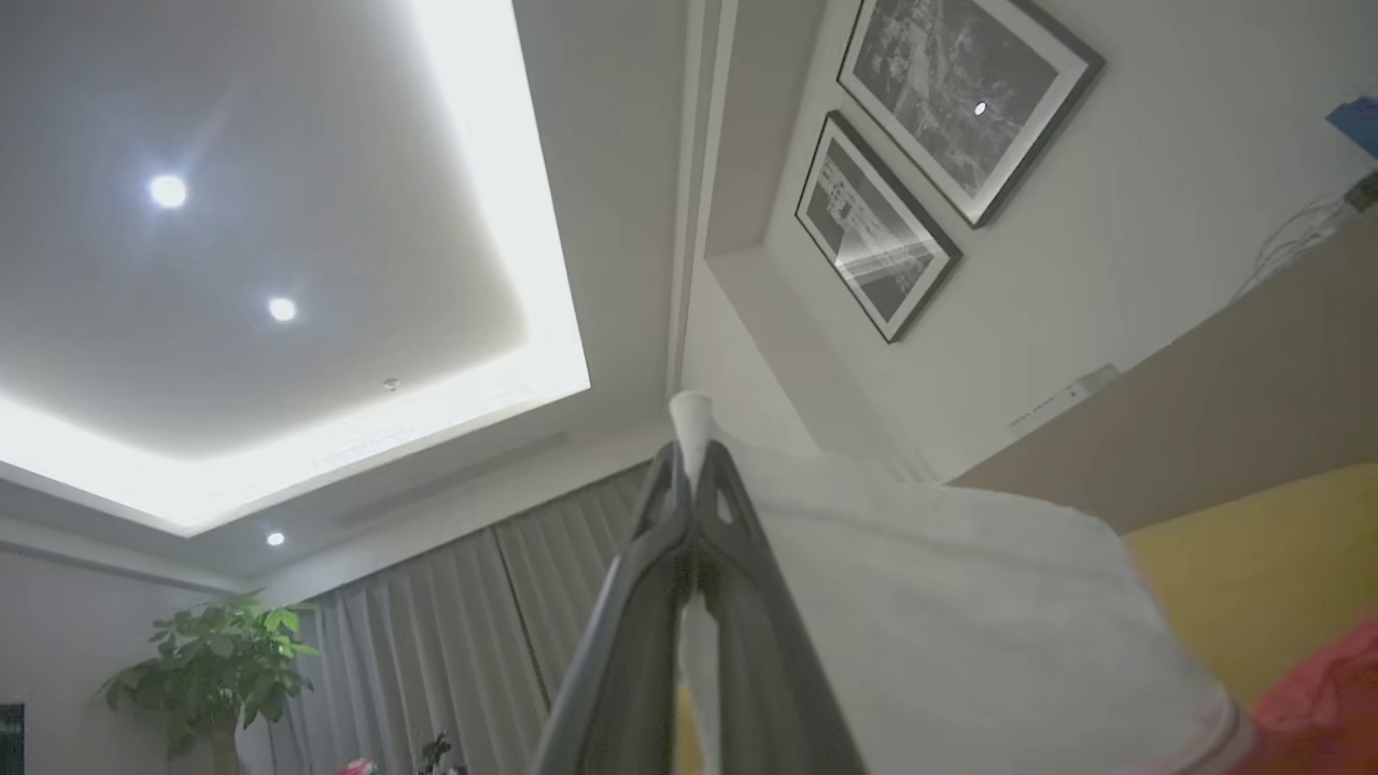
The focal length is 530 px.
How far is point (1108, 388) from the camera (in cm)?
84.0
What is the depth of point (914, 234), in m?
1.433
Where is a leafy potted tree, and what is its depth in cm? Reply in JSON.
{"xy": [218, 679], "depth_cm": 231.9}
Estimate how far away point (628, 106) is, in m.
1.845
